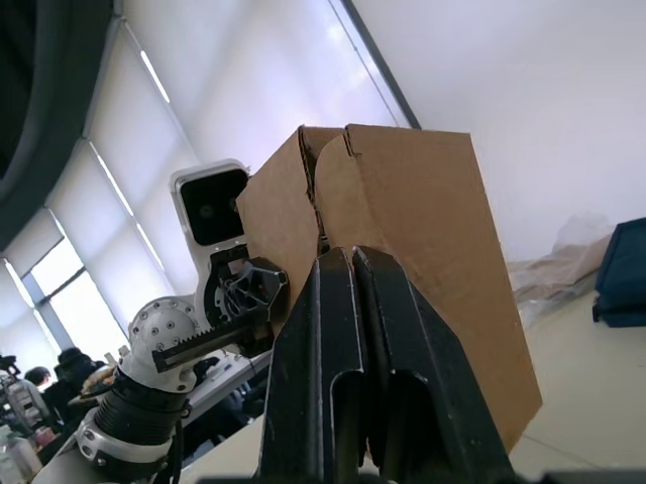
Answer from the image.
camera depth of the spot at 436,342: 6.5 centimetres.
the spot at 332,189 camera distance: 11.1 centimetres.
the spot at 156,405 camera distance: 26.7 centimetres.
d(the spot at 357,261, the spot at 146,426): 24.7 centimetres.
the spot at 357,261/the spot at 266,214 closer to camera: The spot at 357,261.
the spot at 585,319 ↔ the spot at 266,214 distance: 52.4 centimetres.
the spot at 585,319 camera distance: 50.8 centimetres.
